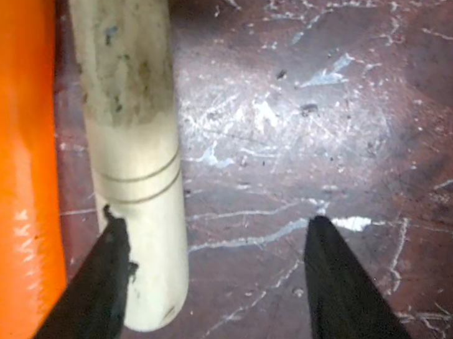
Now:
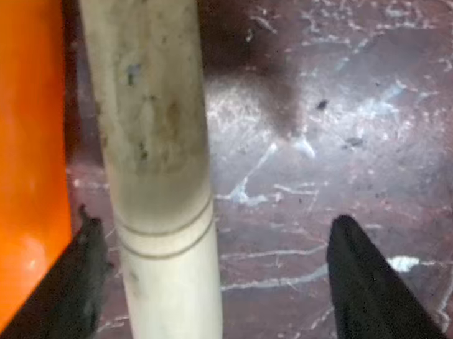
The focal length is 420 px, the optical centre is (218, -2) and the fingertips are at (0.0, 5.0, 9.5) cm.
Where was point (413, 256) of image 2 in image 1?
[365, 216]
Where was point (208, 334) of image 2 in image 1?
[175, 279]
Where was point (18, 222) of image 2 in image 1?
[11, 174]
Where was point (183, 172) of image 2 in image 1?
[152, 124]
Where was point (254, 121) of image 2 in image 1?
[222, 89]
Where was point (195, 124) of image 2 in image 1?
[163, 83]
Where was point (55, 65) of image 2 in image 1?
[46, 34]
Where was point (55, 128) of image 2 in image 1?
[45, 92]
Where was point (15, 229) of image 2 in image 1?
[8, 180]
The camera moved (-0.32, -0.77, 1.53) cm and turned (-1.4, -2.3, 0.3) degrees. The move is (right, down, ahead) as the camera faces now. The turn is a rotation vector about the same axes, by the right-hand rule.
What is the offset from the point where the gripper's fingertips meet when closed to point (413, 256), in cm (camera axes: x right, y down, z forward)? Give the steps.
Same point in image 1: (365, 216)
Lens distortion: small
Corrected for the turn = (365, 216) rotated by (1.4, 2.3, -0.3) degrees = (383, 205)
Disparity in y = 205 - 256 = -51 px
Pixels from centre = 205 - (-2) = 207 px
Depth = (focal length * move down - pixels from centre * move ahead) / disparity = (420 * (-0.77) - 207 * 1.53) / (-51) = (-323.4 - 316.71) / (-51) = -640.11 / (-51) = 12.6 cm
Right of the camera ≈ 5.8 cm
Down from the camera ≈ 7.3 cm
Offset = (right, down, depth) - fingertips = (5.8, 7.3, 12.6) - (0.0, 5.0, 9.5) = (5.8, 2.3, 3.1) cm
Is that point where the fingertips would close? no
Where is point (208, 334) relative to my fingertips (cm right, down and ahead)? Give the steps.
Same point in image 1: (175, 279)
Lens distortion: small
Corrected for the turn = (175, 279) rotated by (1.4, 2.3, -0.3) degrees = (194, 264)
Disparity in y = 264 - 334 = -70 px
Pixels from centre = 264 - (-2) = 266 px
Depth = (focal length * move down - pixels from centre * move ahead) / disparity = (420 * (-0.77) - 266 * 1.53) / (-70) = (-323.4 - 406.98) / (-70) = -730.38 / (-70) = 10.4 cm
Right of the camera ≈ -0.2 cm
Down from the camera ≈ 7.8 cm
Offset = (right, down, depth) - fingertips = (-0.2, 7.8, 10.4) - (0.0, 5.0, 9.5) = (-0.2, 2.8, 0.9) cm
Is that point where the fingertips would close? no
